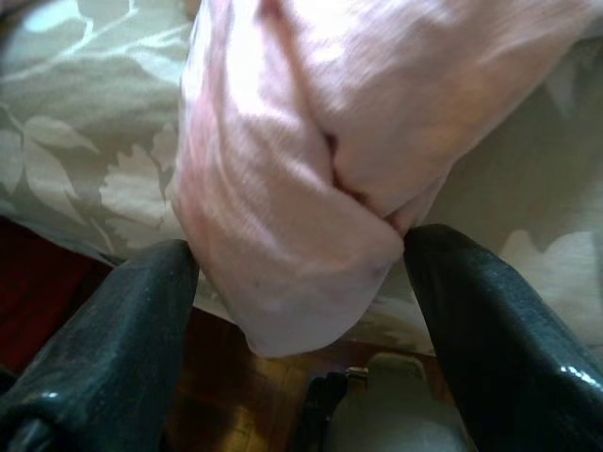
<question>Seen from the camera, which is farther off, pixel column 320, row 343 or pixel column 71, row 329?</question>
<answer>pixel column 320, row 343</answer>
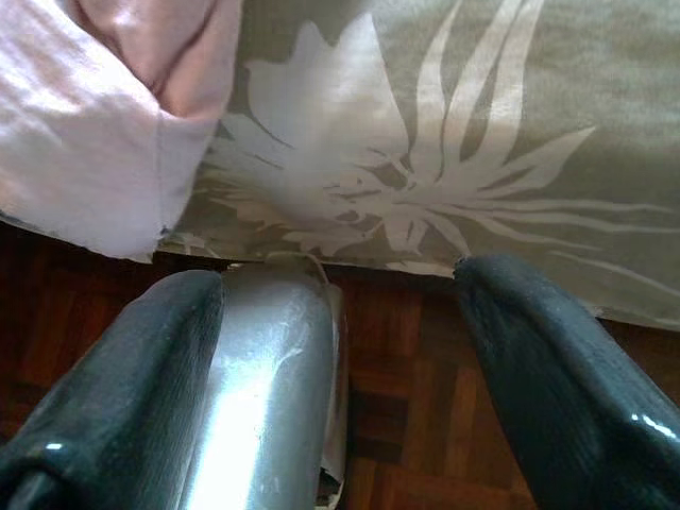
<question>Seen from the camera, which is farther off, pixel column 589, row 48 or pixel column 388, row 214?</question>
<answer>pixel column 388, row 214</answer>
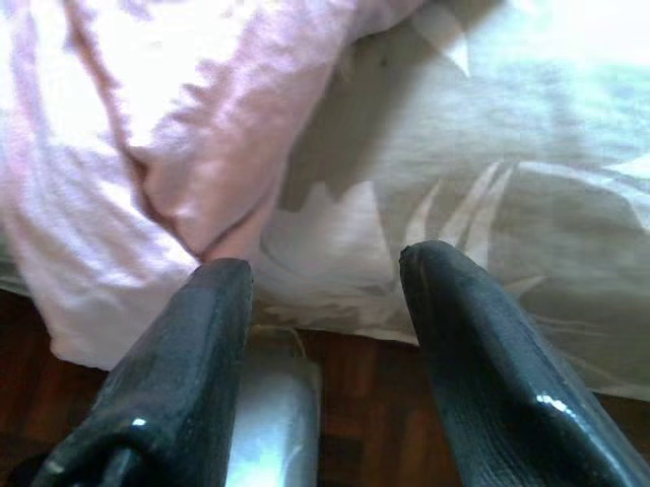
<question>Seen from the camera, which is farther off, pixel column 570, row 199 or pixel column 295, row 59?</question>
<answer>pixel column 570, row 199</answer>
